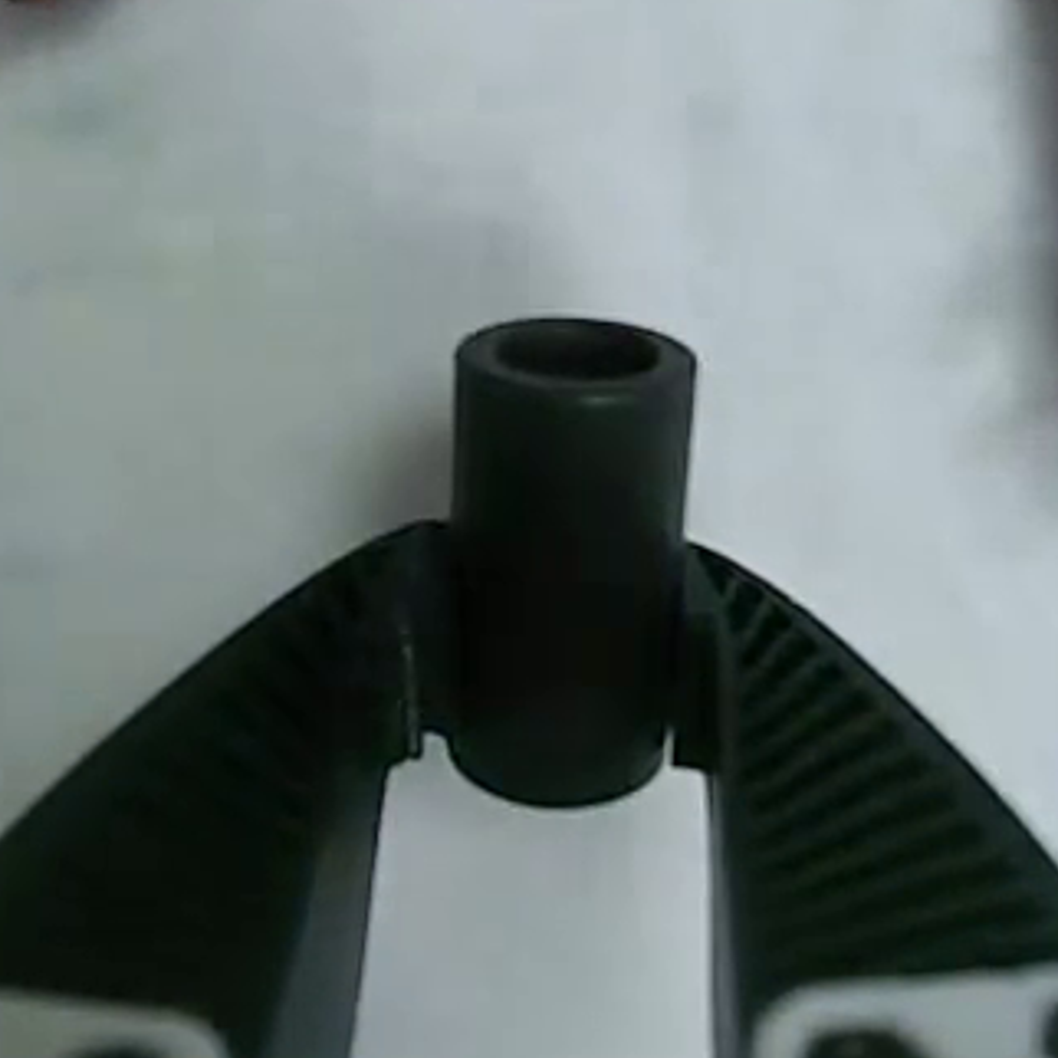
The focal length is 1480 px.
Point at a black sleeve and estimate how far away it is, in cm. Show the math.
Position in the image: (573, 537)
Opposite edges: (558, 807), (580, 321)
Size in the image = sqrt((580 - 558)^2 + (807 - 321)^2) = 486 px
Real size ≈ 4.1 cm
Distance from the camera = focal length * real size / size in the image = 1480 * 4.1 / 486 = 12.5 cm
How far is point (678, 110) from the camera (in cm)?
13.7
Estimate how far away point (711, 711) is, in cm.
11.3
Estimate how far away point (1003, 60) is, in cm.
13.2
